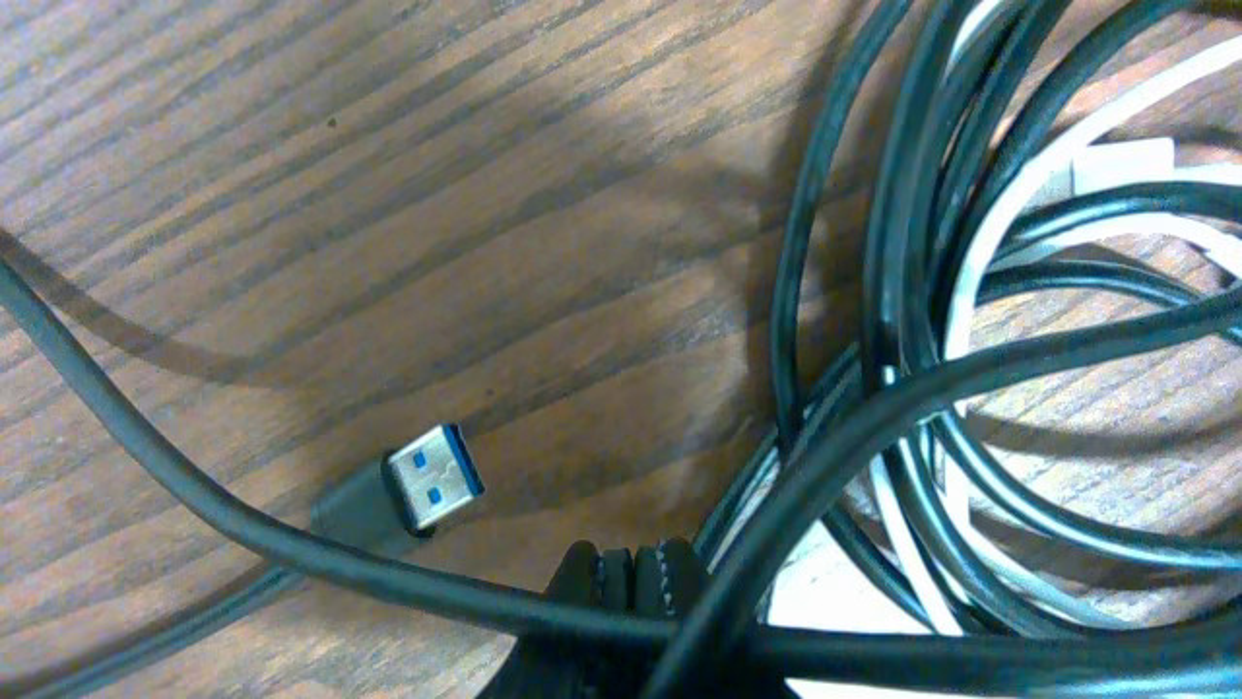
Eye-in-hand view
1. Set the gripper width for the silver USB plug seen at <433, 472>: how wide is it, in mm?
13 millimeters.
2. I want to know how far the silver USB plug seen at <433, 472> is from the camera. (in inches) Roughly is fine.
4 inches.
